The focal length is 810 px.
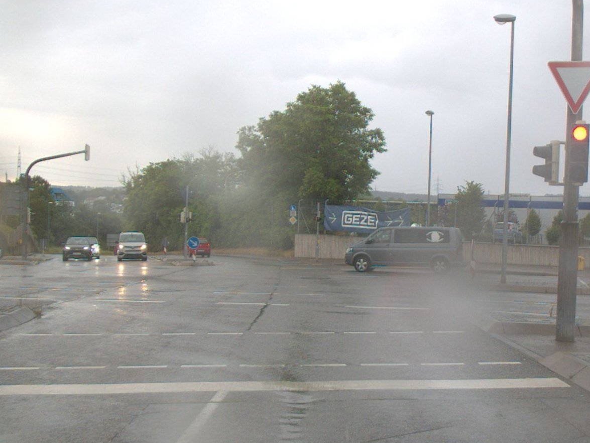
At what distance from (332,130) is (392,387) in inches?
1787

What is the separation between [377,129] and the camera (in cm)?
5644

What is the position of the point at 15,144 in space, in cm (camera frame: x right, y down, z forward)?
(-405, -107, 1217)

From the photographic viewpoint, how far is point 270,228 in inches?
2590

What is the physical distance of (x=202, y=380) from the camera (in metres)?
8.53

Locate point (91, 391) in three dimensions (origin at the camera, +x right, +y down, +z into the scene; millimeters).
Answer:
(-1952, 1557, 7959)

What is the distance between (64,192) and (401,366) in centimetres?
835

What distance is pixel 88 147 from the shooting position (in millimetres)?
48696

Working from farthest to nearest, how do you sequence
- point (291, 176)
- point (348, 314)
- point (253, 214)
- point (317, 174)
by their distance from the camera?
point (253, 214), point (291, 176), point (317, 174), point (348, 314)

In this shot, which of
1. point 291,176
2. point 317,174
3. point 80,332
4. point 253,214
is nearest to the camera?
point 80,332

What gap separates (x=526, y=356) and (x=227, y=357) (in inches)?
147

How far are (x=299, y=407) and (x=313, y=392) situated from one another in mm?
612

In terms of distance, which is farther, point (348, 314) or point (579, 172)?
point (348, 314)

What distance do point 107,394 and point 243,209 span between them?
6943cm

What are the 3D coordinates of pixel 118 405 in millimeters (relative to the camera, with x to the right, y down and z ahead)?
(-1559, 1553, 7305)

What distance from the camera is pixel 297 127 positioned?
182 ft

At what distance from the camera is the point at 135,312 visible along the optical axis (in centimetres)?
1665

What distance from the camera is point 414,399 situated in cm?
740

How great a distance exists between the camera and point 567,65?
11.7 metres

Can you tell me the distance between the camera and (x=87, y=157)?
4863cm

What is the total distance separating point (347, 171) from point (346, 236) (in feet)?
22.0

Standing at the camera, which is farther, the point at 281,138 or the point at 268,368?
the point at 281,138

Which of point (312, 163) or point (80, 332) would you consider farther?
point (312, 163)
